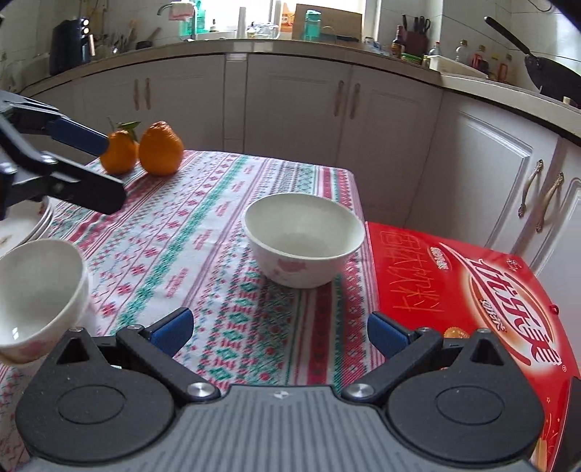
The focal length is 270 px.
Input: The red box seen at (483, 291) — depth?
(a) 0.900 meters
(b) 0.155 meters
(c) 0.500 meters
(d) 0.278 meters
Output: d
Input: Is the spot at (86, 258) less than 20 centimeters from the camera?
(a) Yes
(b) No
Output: b
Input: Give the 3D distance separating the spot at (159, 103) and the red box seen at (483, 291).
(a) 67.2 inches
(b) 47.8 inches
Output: b
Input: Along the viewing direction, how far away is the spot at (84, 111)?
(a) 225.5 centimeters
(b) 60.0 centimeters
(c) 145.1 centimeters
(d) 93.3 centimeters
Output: d
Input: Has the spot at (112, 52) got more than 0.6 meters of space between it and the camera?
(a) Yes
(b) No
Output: a
